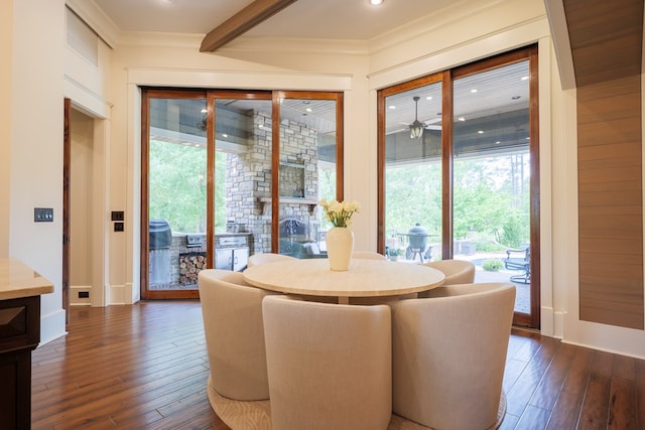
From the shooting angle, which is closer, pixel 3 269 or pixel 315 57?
pixel 3 269

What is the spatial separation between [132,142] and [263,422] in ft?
12.1

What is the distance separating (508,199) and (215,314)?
300 centimetres

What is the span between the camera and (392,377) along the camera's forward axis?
1722mm

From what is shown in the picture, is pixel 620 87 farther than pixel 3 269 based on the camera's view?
Yes

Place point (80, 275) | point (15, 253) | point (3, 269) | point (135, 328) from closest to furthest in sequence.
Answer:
point (3, 269) < point (15, 253) < point (135, 328) < point (80, 275)

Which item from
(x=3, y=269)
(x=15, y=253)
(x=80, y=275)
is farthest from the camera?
(x=80, y=275)

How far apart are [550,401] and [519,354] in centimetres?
69

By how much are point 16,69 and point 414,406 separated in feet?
11.6

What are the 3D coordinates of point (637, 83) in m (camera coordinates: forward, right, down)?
(2.48, 2.37, -0.99)

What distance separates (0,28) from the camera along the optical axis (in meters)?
2.41

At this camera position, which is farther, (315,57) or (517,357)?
(315,57)

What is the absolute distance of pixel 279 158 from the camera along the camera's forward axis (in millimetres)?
4391

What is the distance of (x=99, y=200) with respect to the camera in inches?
154

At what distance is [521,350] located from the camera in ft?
8.60

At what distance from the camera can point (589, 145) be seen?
2.68 metres

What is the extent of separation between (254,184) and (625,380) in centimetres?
406

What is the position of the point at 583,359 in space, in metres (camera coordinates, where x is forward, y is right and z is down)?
(2.44, 1.93, 1.07)

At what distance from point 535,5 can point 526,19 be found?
5.1 inches

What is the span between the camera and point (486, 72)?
11.4 ft

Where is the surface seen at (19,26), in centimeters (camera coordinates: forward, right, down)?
(250, -229, -142)

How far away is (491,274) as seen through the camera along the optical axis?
356cm

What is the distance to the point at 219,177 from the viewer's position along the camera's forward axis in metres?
4.37
